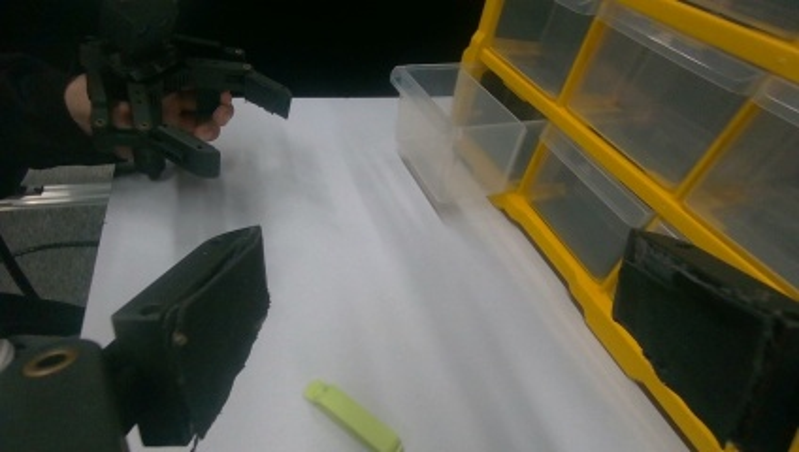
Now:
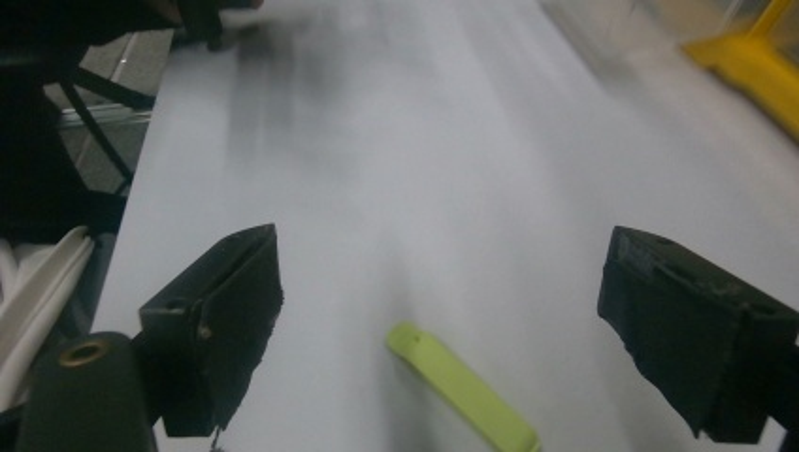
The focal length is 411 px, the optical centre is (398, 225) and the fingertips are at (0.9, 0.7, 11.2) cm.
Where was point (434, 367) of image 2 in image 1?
[337, 405]
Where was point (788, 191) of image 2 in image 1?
[541, 287]
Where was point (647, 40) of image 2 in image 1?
[468, 190]
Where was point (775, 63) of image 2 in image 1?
[529, 211]
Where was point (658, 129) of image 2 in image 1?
[474, 248]
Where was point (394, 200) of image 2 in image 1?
[307, 297]
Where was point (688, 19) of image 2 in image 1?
[488, 178]
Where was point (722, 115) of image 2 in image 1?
[508, 239]
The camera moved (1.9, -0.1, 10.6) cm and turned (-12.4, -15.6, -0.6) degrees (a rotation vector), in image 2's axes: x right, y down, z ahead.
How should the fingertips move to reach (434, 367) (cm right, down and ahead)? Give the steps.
Match in image 1: (337, 405)
Lens distortion: small
Without the rotation = (337, 405) rotated by (12.4, 15.6, 0.6) degrees = (449, 306)
Shift in y = 306 - 367 = -61 px
Pixels from centre = 306 - 225 = 81 px
Depth = (focal length * move down - pixels from centre * move ahead) / shift = (411 * (-0.1) - 81 * 10.6) / (-61) = (-41.1 - 858.6) / (-61) = -899.7 / (-61) = 14.7 cm
Right of the camera = (x - centre x) * depth / focal length = (434 - 398) * 14.7 / 411 = 1.3 cm
Down from the camera = (y - centre y) * depth / focal length = (367 - 225) * 14.7 / 411 = 5.1 cm
Offset = (right, down, depth) - fingertips = (1.3, 5.1, 14.7) - (0.9, 0.7, 11.2) = (0.4, 4.4, 3.5) cm
Between the fingers? no
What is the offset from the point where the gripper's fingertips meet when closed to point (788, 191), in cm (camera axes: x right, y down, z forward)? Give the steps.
Match in image 1: (541, 287)
Lens distortion: small
Without the rotation = (541, 287) rotated by (12.4, 15.6, 0.6) degrees = (681, 202)
Shift in x = 681 - 788 = -107 px
Pixels from centre = 681 - 398 = 283 px
Depth = (focal length * move right - pixels from centre * move ahead) / shift = (411 * 1.9 - 283 * 10.6) / (-107) = (780.9 - 2999.8) / (-107) = -2218.9 / (-107) = 20.7 cm
Right of the camera ~ 19.8 cm
Down from the camera ~ -1.7 cm
Offset = (right, down, depth) - fingertips = (19.8, -1.7, 20.7) - (0.9, 0.7, 11.2) = (18.9, -2.4, 9.5) cm
Between the fingers? no
